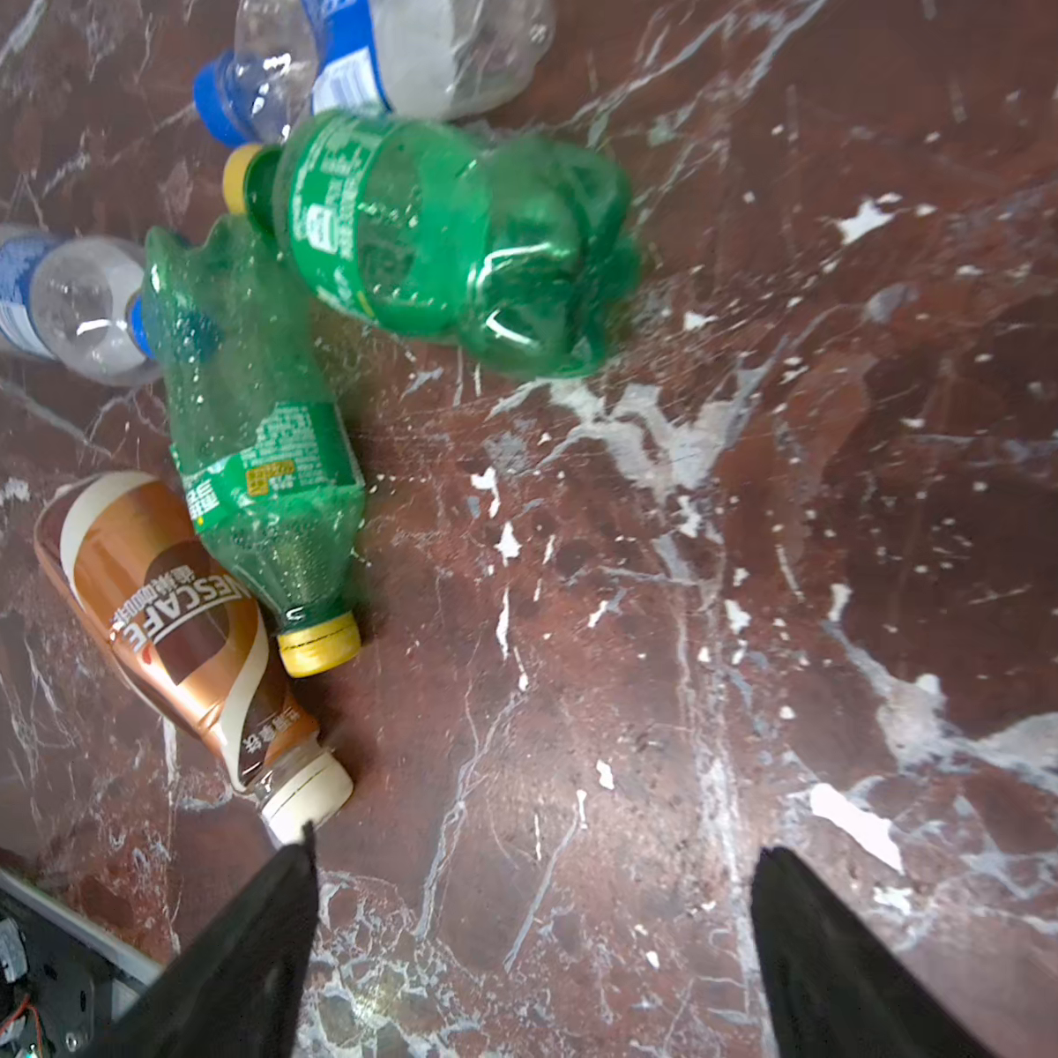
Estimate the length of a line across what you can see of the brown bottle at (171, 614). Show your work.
Real size ≈ 16.0 cm
Edge pixels: (76, 484), (323, 820)
Size in pixels = √((323 - 76)² + (820 - 484)²) = 417 px
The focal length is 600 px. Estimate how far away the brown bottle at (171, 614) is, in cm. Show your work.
Depth = focal length × real size / size in pixels = 600 × 16.0 / 417 = 23.0 cm
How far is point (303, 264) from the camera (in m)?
0.193
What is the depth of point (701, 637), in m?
0.187
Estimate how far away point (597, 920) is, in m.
0.203
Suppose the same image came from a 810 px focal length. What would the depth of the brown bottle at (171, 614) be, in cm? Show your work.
Depth = focal length × real size / size in pixels = 810 × 16.0 / 417 = 31.1 cm
